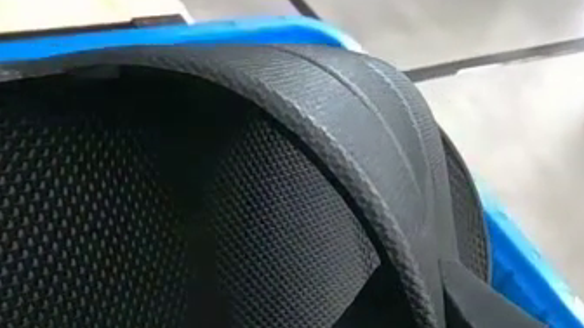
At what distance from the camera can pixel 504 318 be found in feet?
0.239

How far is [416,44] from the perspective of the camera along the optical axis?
272.3cm

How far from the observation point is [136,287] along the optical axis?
0.452 ft

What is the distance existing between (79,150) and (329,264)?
2.55 inches

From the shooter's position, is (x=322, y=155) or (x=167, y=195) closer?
(x=322, y=155)

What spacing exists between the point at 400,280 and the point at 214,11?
260.5 cm

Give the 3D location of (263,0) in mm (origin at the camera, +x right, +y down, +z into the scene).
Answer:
(-122, -762, 2720)

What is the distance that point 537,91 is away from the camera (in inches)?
106.75

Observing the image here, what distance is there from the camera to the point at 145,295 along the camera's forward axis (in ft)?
0.454

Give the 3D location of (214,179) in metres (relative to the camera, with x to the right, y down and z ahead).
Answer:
(-0.019, 0.004, 0.145)

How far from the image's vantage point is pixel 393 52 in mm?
2626

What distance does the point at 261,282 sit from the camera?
0.144 metres

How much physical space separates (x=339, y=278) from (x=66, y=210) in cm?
6.6

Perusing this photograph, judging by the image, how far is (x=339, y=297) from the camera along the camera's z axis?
146mm

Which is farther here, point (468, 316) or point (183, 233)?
point (183, 233)

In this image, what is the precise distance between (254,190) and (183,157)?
0.063 ft

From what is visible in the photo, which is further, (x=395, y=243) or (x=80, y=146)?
(x=80, y=146)

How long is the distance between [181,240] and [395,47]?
8.621 feet

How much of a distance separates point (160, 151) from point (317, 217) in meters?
0.042

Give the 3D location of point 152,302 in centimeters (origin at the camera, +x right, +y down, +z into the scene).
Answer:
(-3.2, 3.3, 13.8)

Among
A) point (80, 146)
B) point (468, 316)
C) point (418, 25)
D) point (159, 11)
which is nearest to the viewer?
point (468, 316)

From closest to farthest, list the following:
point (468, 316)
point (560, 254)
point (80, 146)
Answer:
point (468, 316)
point (80, 146)
point (560, 254)

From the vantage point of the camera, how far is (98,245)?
13.6 cm
